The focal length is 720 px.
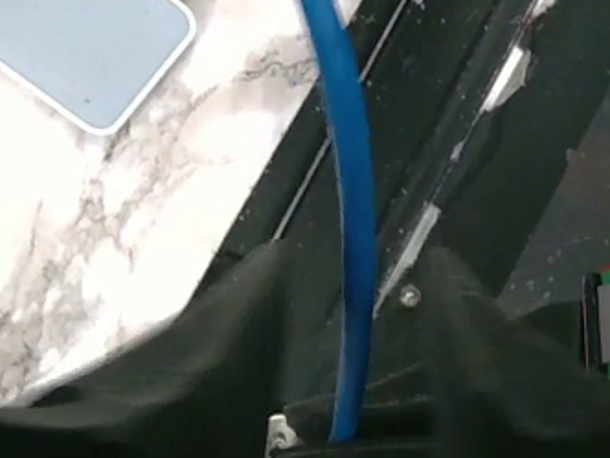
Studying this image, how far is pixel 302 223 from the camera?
371 mm

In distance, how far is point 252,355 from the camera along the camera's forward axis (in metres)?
0.113

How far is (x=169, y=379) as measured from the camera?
8.3 cm

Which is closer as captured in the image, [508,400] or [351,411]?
[508,400]

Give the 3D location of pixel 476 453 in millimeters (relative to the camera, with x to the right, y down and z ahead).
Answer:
(17, 23, 73)

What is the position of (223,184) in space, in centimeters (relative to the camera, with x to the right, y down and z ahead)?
(-3.9, -2.2, 35.8)

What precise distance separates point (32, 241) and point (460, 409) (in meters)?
0.299

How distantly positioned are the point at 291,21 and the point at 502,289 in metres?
0.185

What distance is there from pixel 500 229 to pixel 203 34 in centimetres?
18.6

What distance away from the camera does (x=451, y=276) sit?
12.4 centimetres

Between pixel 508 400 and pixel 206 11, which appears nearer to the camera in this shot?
pixel 508 400

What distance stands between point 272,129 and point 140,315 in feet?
0.364

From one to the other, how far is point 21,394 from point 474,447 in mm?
331

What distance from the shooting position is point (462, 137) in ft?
1.225

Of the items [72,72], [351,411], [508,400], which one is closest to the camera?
[508,400]

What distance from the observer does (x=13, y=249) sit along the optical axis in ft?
1.144

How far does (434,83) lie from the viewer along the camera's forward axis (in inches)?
14.41

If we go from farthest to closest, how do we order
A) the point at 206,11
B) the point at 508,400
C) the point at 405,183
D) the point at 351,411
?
the point at 405,183, the point at 206,11, the point at 351,411, the point at 508,400

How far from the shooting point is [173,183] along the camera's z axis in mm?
354

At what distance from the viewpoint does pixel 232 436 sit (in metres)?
0.100

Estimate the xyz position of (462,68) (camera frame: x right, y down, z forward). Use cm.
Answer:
(8.2, -8.4, 36.7)
